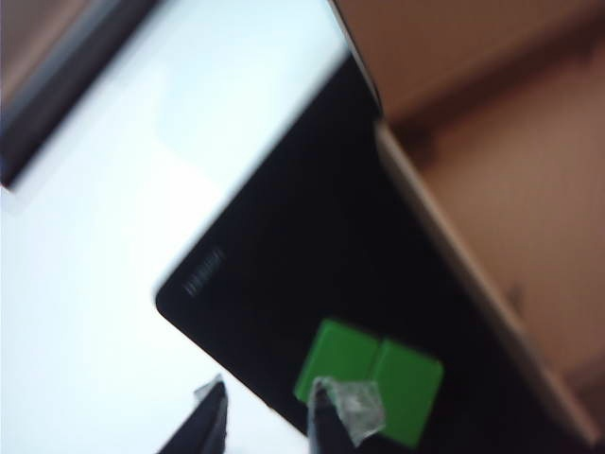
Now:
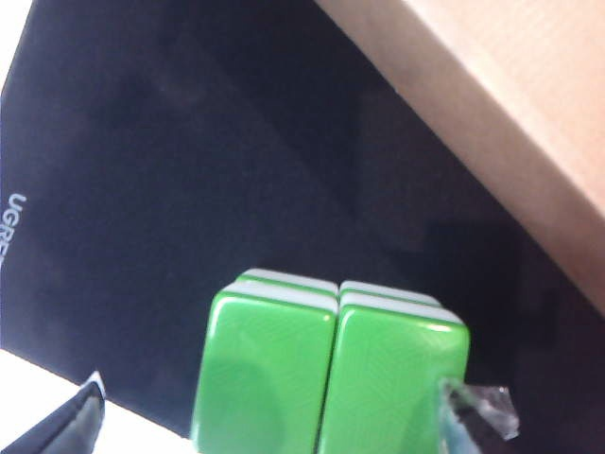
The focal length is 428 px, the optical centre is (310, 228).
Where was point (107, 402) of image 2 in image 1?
on the gripper
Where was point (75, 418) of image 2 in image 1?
on the gripper
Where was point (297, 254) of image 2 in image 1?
[361, 318]
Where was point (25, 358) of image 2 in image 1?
[192, 341]
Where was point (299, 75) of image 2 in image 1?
[383, 223]
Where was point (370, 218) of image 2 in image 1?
[406, 308]
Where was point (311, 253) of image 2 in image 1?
[369, 320]
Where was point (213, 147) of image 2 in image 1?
[328, 249]
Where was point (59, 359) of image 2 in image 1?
[211, 346]
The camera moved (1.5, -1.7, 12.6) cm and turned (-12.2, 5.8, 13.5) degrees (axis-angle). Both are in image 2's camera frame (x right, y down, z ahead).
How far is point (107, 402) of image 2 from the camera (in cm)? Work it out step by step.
In image 1: it moves with the camera, so can't triangulate
Depth ≈ 8.8 cm
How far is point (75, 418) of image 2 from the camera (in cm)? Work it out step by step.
In image 1: it moves with the camera, so can't triangulate
Depth ≈ 8.1 cm
